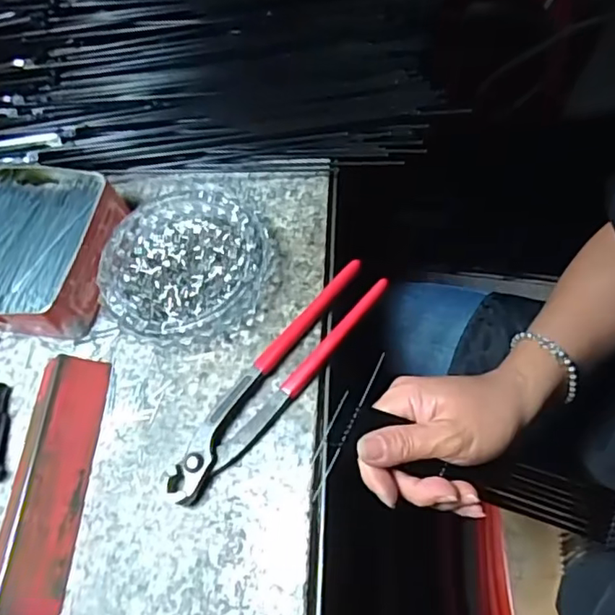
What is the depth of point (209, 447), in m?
0.384
